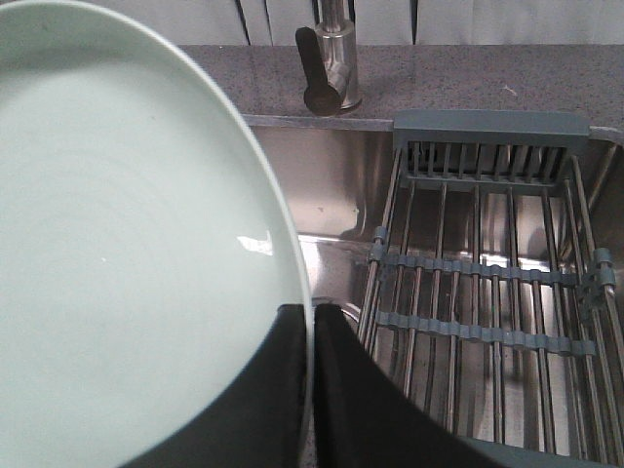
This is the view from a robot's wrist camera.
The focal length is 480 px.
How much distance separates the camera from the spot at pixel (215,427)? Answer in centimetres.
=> Its depth is about 6.7 cm.
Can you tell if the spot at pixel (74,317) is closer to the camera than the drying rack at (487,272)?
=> Yep.
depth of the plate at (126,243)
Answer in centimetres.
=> I'd say 16.4 cm.
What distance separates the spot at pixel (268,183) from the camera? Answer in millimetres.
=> Maybe 139 mm.
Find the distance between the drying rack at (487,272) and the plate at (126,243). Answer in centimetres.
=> 39.2 cm or so.
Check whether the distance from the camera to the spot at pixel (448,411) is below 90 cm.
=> Yep.
